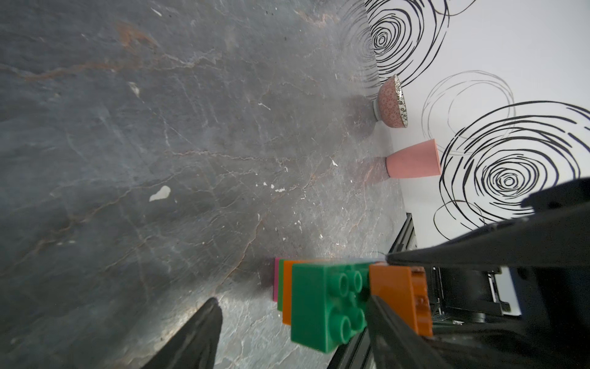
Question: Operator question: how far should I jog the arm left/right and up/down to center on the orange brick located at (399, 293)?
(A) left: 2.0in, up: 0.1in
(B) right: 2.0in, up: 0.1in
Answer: (B)

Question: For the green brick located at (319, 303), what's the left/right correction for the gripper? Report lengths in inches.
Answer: Right: 0.5in

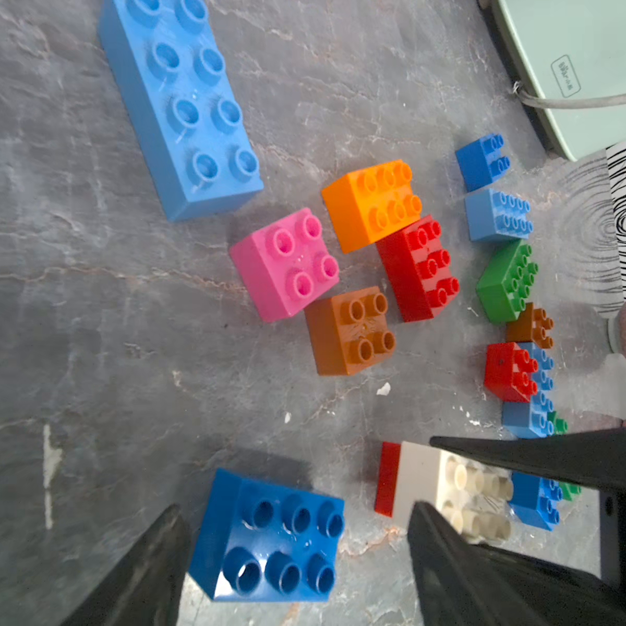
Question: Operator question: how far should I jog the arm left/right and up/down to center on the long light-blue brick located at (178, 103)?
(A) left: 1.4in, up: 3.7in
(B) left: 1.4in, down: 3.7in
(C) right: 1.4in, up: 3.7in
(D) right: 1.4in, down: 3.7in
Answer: (A)

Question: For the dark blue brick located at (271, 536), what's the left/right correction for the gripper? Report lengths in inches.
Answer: Left: 0.3in

